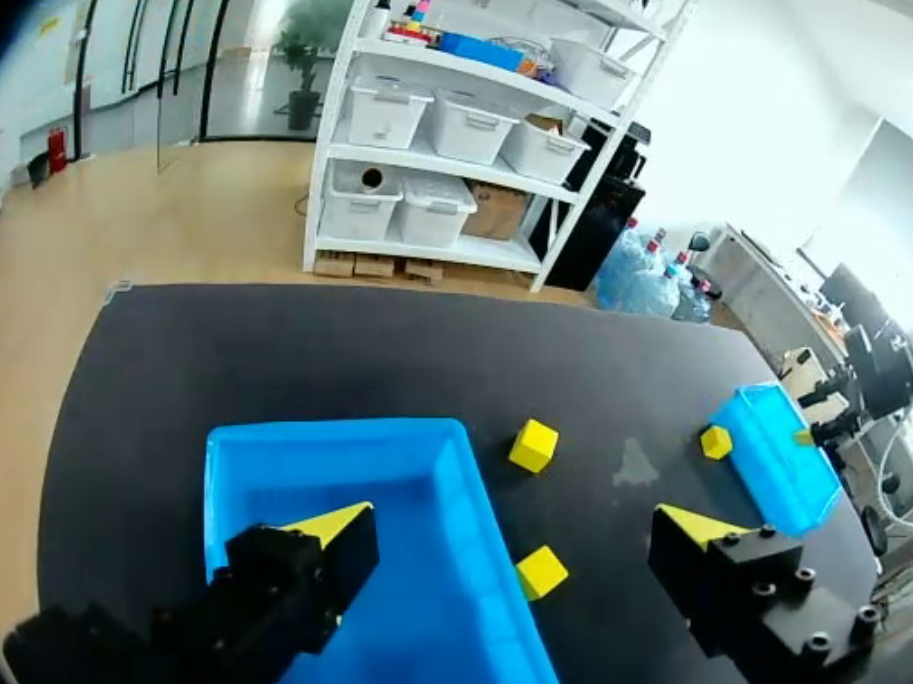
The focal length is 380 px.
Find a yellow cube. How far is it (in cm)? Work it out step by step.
Location: (534, 449)
Edge pixels: (524, 468), (545, 426)
Size in the image = √((545 - 524)² + (468 - 426)²) = 47 px
True size ≈ 4.2 cm
Distance = focal length × true size / size in the image = 380 × 4.2 / 47 = 34.0 cm
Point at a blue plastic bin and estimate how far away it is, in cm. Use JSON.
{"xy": [790, 480], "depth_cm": 37.3}
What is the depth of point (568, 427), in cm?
38.7
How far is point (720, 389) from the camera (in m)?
0.58
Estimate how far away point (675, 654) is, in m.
0.25
